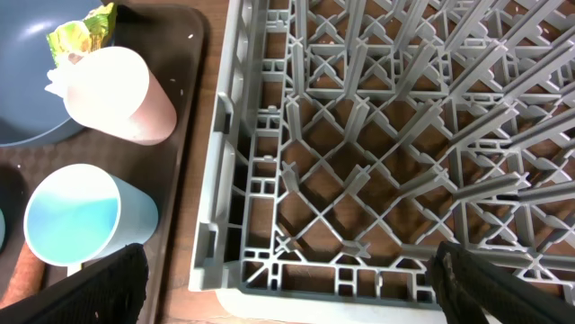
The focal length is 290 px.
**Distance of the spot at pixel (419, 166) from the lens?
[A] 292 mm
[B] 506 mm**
[A] 292 mm

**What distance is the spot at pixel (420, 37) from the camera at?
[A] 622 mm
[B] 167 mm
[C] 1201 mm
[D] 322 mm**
[D] 322 mm

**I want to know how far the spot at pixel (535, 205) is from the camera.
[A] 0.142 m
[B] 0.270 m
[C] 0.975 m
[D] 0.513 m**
[B] 0.270 m

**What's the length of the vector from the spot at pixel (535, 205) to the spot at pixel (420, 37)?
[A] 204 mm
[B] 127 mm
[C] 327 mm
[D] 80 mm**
[A] 204 mm

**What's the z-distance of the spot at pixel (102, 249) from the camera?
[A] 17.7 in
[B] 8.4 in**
[B] 8.4 in

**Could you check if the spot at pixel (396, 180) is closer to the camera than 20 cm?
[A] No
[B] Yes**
[A] No

